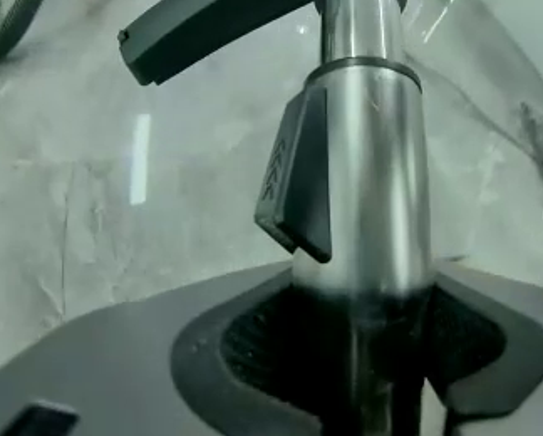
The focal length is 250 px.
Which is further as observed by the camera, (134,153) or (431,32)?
(431,32)

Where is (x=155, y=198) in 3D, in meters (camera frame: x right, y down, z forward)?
(-0.110, -0.014, 0.251)

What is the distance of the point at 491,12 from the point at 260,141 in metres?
0.85

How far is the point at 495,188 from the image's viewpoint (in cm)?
26.0

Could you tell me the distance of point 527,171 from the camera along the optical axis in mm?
268

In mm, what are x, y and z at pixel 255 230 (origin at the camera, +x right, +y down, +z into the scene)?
(-15, 11, 247)

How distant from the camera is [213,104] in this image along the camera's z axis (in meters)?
0.28

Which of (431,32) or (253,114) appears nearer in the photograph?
(253,114)

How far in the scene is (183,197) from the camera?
252 millimetres

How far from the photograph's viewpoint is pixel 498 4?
1.213 ft

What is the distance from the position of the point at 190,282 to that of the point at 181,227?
0.05 m

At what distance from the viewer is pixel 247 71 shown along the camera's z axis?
0.953 ft

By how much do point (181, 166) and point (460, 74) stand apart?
46.2cm

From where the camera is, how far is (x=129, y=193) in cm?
25.1

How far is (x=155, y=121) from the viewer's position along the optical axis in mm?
270

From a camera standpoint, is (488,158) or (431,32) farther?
(431,32)

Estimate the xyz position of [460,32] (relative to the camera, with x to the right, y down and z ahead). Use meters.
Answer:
(0.402, -0.398, 0.353)

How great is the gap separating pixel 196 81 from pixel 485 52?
58.8 centimetres

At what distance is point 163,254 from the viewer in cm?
24.0

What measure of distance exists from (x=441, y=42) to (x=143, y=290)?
1.946ft

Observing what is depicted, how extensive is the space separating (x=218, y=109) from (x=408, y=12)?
0.45 metres
